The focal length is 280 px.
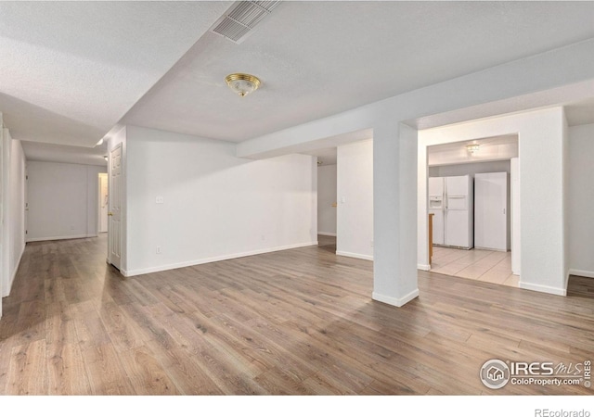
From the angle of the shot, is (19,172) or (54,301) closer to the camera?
(54,301)

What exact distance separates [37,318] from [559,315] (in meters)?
5.23

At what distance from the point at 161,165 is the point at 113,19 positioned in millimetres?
3410

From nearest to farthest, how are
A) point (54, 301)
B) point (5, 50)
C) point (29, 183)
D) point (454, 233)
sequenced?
point (5, 50) → point (54, 301) → point (454, 233) → point (29, 183)

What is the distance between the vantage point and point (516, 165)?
4355 mm

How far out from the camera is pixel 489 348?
2.15 meters

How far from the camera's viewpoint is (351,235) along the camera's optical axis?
5.81 metres

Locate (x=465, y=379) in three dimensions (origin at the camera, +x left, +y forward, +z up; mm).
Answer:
(-1089, 1787, -1107)

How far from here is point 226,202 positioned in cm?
550

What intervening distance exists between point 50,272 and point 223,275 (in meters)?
2.94

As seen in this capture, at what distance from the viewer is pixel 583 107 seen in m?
3.45

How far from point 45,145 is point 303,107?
19.3ft

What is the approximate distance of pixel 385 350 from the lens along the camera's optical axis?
7.00 ft

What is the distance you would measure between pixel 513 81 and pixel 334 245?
17.7 ft

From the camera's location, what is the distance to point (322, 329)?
8.22ft

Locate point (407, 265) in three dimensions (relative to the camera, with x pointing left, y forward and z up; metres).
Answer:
(-1.29, 3.23, -0.67)

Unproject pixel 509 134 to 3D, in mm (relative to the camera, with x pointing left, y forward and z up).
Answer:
(-2947, 3842, 1025)

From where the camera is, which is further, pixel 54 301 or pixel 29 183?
pixel 29 183

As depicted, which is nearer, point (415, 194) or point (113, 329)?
point (113, 329)

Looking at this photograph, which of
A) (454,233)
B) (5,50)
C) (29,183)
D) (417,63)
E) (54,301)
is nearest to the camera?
(5,50)

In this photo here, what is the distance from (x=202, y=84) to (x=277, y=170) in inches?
148

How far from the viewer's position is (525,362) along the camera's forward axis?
1.97 metres

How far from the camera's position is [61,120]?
3197mm
